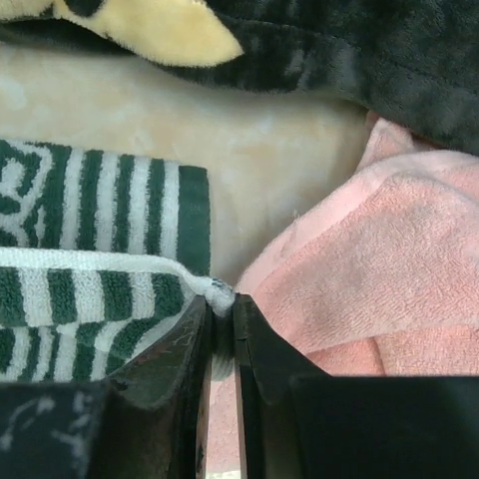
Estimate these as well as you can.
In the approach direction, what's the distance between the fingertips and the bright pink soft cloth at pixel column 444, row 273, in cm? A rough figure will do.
About 3 centimeters.

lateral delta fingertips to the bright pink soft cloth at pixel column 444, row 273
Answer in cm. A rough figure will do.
It's 10 centimeters to the right.

